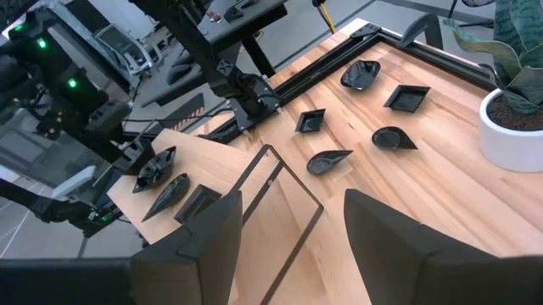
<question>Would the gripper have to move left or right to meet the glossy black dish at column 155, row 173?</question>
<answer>Left.</answer>
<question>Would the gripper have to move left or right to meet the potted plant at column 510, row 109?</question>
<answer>Right.</answer>
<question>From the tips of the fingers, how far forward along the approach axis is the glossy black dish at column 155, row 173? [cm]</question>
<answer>Roughly 35.5 cm.</answer>
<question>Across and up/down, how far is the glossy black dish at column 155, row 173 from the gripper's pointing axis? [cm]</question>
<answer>Left by 21.6 cm and down by 15.0 cm.</answer>
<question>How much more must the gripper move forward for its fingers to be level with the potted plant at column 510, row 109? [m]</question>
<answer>Roughly 0.241 m.</answer>
